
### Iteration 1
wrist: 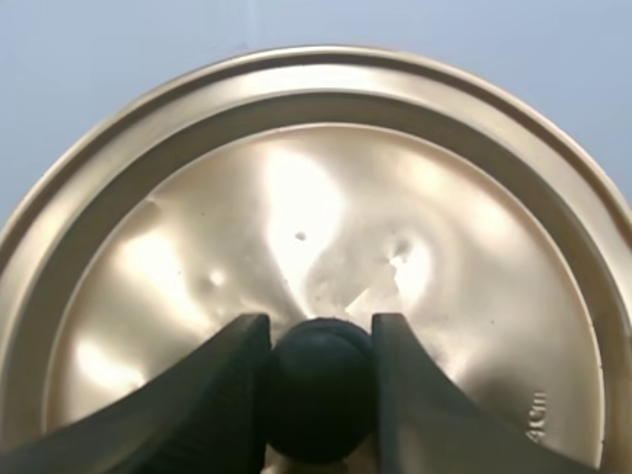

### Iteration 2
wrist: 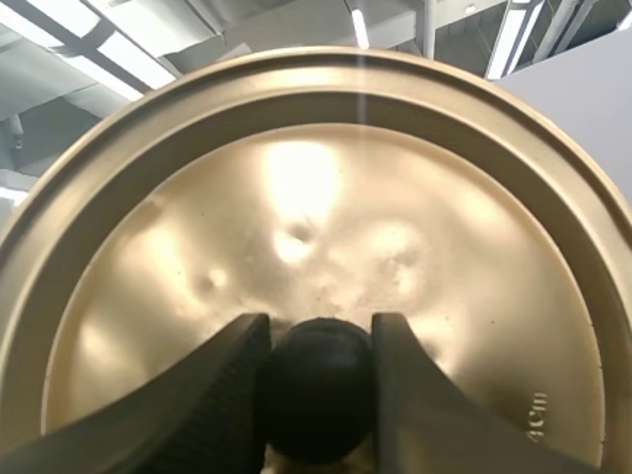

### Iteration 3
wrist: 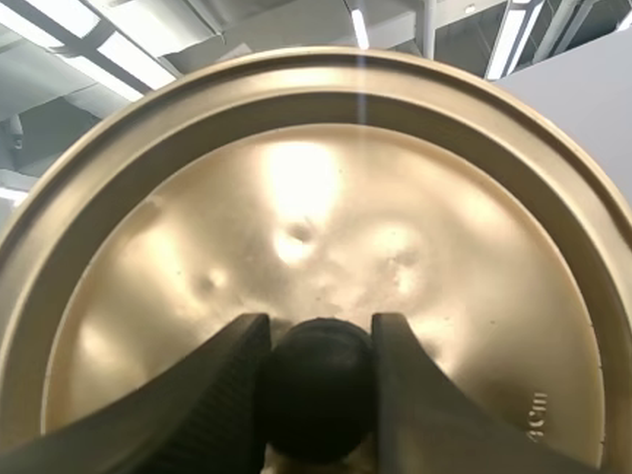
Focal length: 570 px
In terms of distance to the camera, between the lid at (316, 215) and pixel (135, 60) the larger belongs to pixel (135, 60).
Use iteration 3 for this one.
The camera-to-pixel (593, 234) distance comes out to 12.8 cm.
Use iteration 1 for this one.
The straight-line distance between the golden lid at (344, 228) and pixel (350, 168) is 1.6 cm.
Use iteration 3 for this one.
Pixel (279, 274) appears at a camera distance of 13.9 cm.
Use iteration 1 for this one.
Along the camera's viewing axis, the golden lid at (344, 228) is 14.7 cm out.
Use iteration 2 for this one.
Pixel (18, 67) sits 242.6 cm from the camera.
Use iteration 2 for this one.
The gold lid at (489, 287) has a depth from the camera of 13.6 cm.
